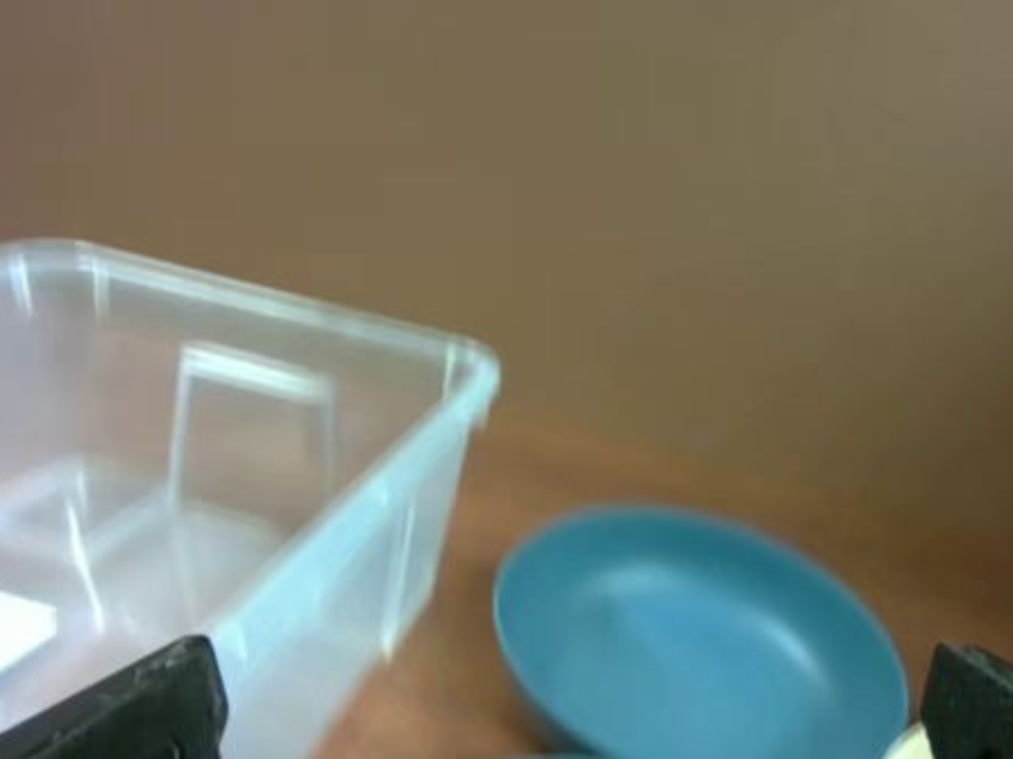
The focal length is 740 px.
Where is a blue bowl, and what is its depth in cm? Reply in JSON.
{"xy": [703, 660], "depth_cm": 40.0}
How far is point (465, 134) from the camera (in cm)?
56.7
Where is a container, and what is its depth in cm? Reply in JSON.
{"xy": [175, 433], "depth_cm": 41.7}
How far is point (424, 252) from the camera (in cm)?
60.9
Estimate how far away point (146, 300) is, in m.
0.407
